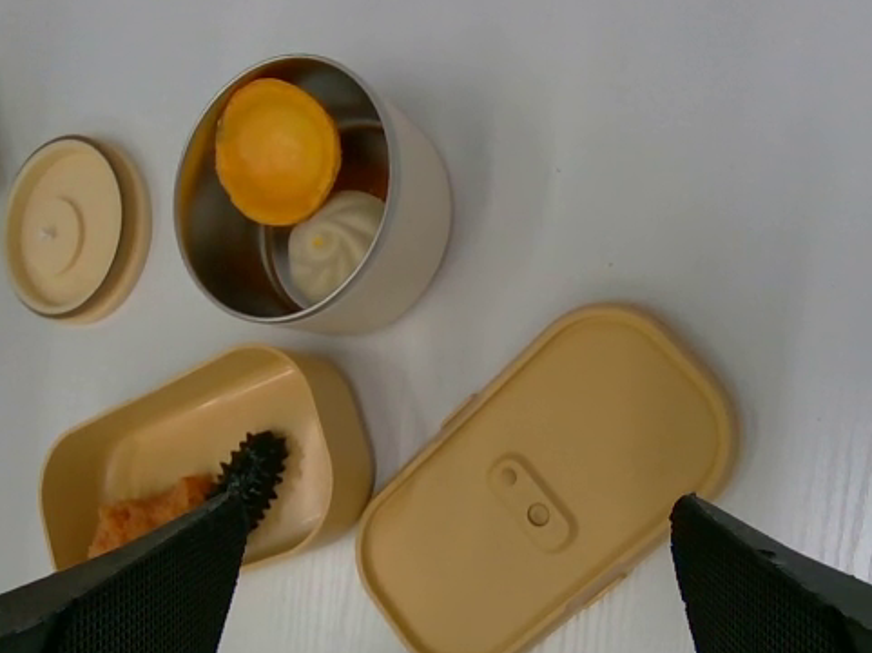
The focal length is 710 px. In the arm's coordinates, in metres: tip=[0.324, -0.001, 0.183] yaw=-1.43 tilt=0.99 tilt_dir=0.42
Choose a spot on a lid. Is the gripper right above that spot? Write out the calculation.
Lid: pixel (546, 487)
Going straight down, the gripper lands at: (605, 482)
Gap right in the image ~ -0.027 m
Gap up in the image ~ -0.002 m
Image right, in the arm's axes = (cos(yaw), sin(yaw)) = (cos(-1.43), sin(-1.43)) = (0.140, -0.990)
Image up, in the arm's axes = (-sin(yaw), cos(yaw)) = (0.990, 0.140)
Move = gap right * image right + gap up * image up = -0.027 * (0.140, -0.990) + (-0.002) * (0.990, 0.140) = (-0.006, 0.026) m
Target = tip + move = (0.324, -0.001) + (-0.006, 0.026) = (0.318, 0.025) m
Length of the move = sqrt((-0.006)**2 + 0.026**2) = 0.027 m
Lined up (within 0.02 m)? 0.027 >= 0.02, so no
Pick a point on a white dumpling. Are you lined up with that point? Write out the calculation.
White dumpling: pixel (329, 242)
Going straight down, the gripper lands at: (605, 482)
Gap right in the image ~ -0.116 m
Gap up in the image ~ 0.104 m
Image right, in the arm's axes = (cos(yaw), sin(yaw)) = (cos(-1.43), sin(-1.43)) = (0.140, -0.990)
Image up, in the arm's axes = (-sin(yaw), cos(yaw)) = (0.990, 0.140)
Move = gap right * image right + gap up * image up = -0.116 * (0.140, -0.990) + 0.104 * (0.990, 0.140) = (0.087, 0.129) m
Target = tip + move = (0.324, -0.001) + (0.087, 0.129) = (0.411, 0.128) m
Length of the move = sqrt(0.087**2 + 0.129**2) = 0.156 m
Lined up (within 0.02 m)? 0.156 >= 0.02, so no
